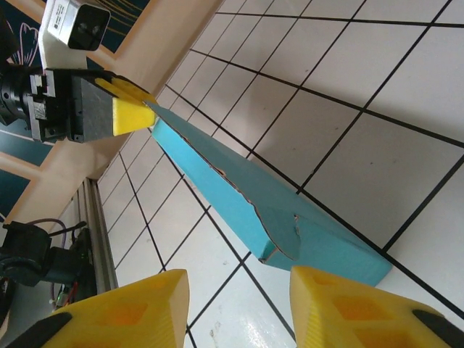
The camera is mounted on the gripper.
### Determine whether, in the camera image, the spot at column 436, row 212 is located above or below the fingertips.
The spot at column 436, row 212 appears above the fingertips in the camera image.

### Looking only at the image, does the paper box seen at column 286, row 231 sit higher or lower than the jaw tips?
The paper box seen at column 286, row 231 is higher in the image.

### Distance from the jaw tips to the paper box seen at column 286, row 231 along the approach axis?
42 mm in the pointing direction.

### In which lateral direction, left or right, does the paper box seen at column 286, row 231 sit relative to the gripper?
I'd say right.

